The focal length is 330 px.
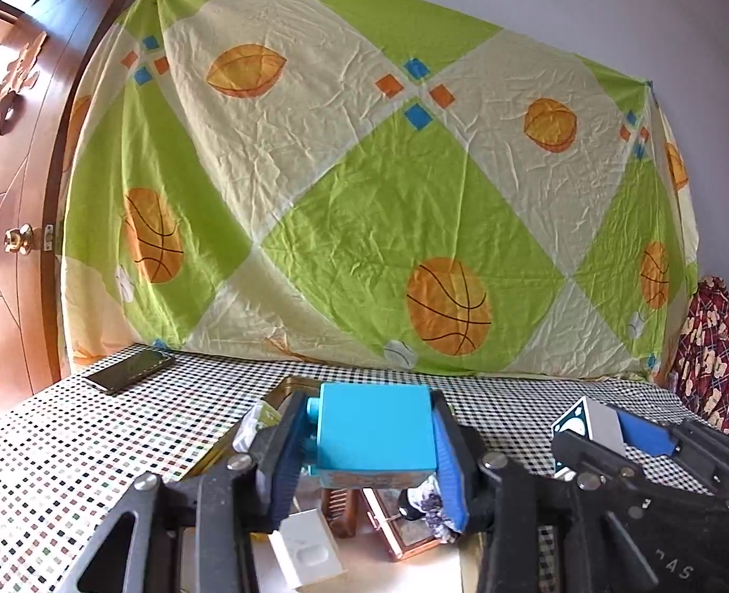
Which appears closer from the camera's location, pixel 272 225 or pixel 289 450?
pixel 289 450

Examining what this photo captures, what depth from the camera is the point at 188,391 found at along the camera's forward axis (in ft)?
1.256

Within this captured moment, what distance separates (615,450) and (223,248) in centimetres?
53.9

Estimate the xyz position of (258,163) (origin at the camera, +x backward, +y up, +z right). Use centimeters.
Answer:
(-45.3, 20.9, -16.3)

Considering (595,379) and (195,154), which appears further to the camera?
(595,379)

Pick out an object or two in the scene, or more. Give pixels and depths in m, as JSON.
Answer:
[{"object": "dark phone", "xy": [130, 372], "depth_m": 0.381}, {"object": "bright blue toy block", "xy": [376, 427], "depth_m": 0.095}, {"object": "gold tin tray", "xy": [291, 381], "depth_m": 0.356}]

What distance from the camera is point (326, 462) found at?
87mm

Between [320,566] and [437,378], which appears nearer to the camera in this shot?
[320,566]

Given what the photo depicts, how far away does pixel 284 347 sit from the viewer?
52.9 cm

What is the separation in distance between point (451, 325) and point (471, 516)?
0.471 m

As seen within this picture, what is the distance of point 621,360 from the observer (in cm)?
54.8

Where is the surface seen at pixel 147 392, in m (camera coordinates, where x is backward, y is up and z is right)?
(-0.350, -0.125, -0.294)

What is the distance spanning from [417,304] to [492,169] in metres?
0.263

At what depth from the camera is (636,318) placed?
54.0 cm

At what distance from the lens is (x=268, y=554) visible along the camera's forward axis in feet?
0.511

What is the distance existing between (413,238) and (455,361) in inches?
8.72

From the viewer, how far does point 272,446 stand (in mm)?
79

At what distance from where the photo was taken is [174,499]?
0.195 feet
